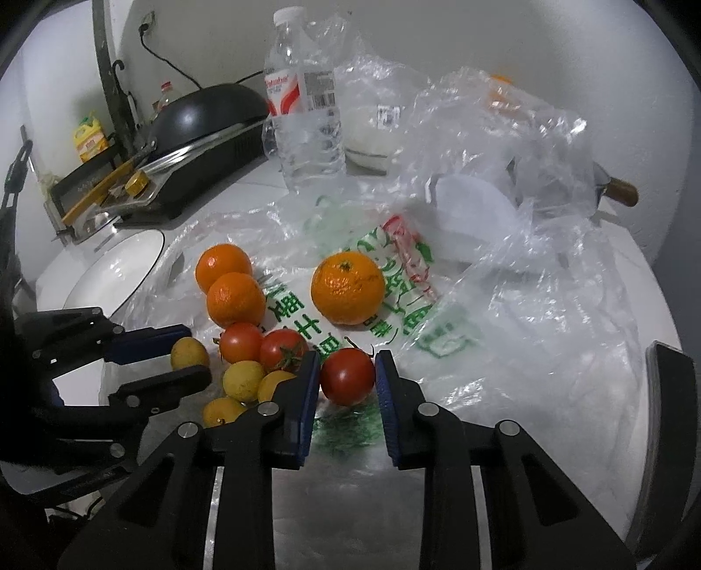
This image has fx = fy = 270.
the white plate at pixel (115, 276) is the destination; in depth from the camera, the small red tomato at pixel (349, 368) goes farther
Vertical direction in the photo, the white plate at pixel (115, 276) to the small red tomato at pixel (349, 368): down.
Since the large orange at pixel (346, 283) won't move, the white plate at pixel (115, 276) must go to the right in the image to meet it.
